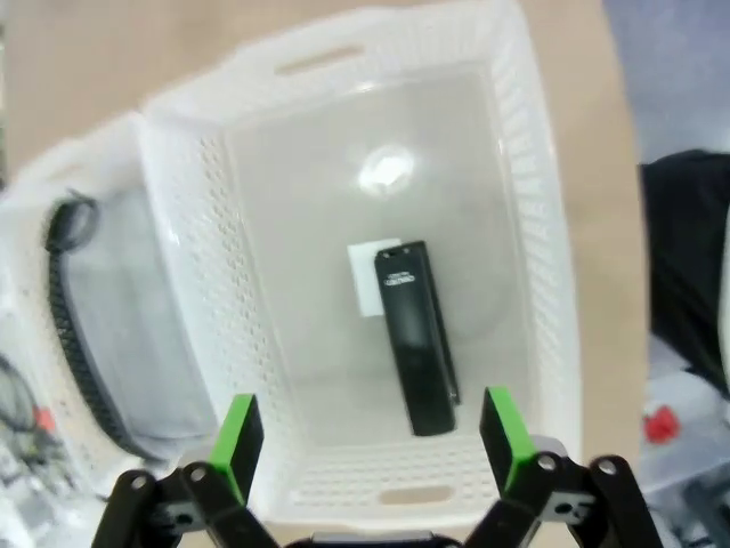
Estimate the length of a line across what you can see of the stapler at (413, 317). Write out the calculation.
Physical size ≈ 11.5 cm
Endpoints: (397, 247), (440, 434)
Apparent size = sqrt((440 - 397)^2 + (434 - 247)^2) = 192 px
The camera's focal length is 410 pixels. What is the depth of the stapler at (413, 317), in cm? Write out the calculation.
Distance from the camera = focal length * physical size / apparent size = 410 * 11.5 / 192 = 24.6 cm
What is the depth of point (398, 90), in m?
0.245
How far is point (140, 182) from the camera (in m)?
0.289
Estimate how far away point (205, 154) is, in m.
0.253
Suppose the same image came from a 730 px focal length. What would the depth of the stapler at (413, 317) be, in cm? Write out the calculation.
Distance from the camera = focal length * physical size / apparent size = 730 * 11.5 / 192 = 43.7 cm
